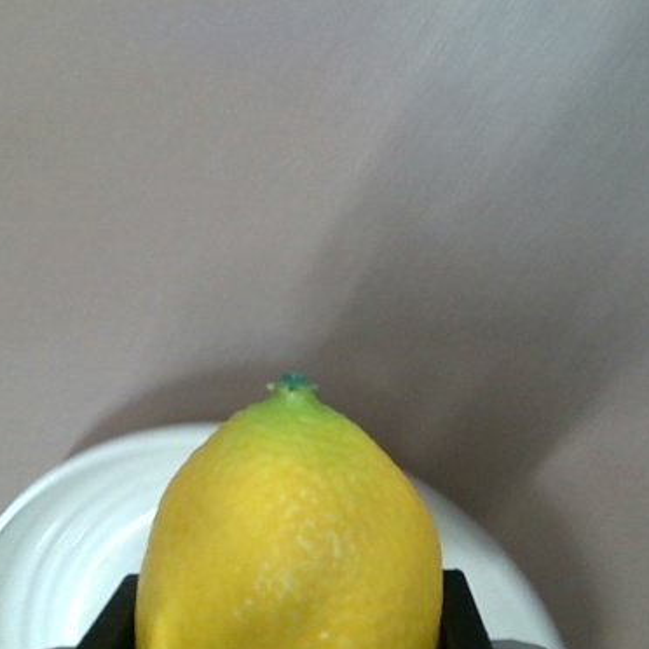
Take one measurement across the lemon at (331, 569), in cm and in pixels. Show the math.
Physical size ≈ 5.5 cm
Endpoints: (142, 569), (440, 569)
Size in pixels = 440 - 142 = 298 px
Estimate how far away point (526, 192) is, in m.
0.183
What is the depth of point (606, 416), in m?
0.193
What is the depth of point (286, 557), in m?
0.111
